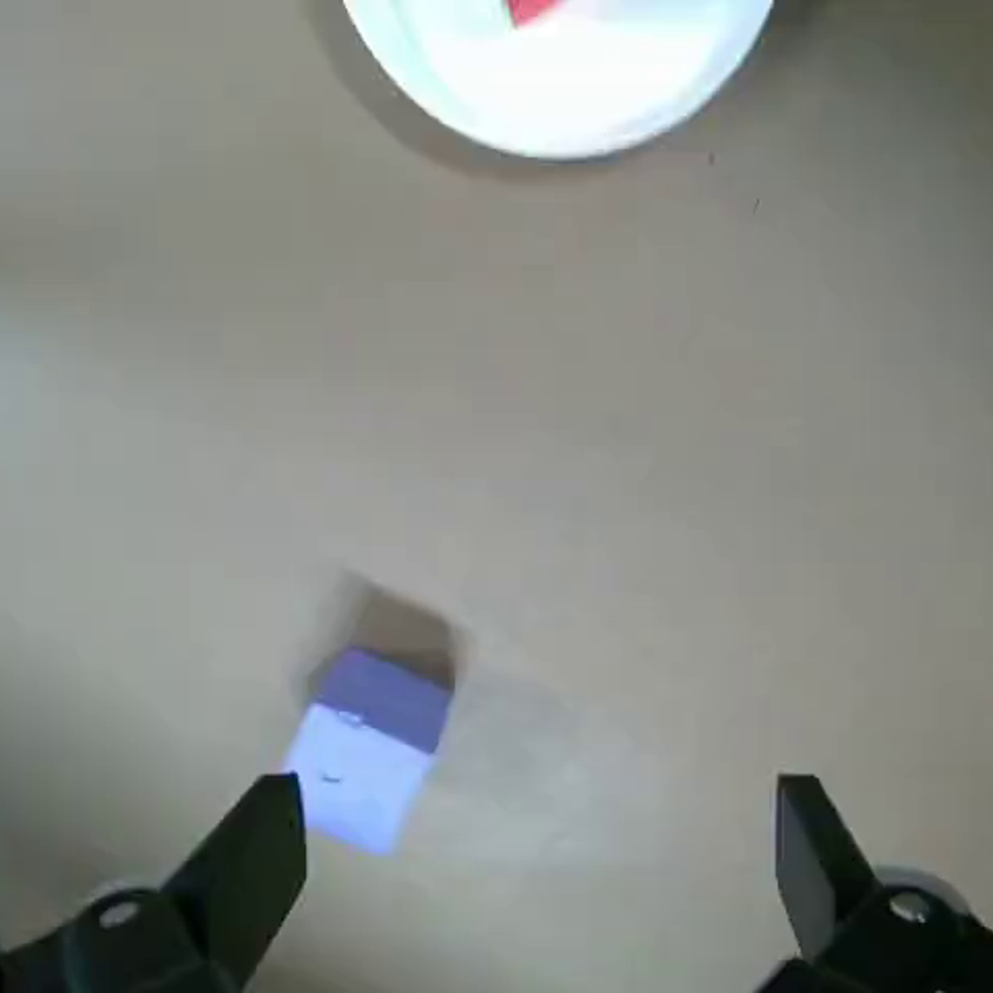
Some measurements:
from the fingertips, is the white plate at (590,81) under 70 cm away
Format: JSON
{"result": true}
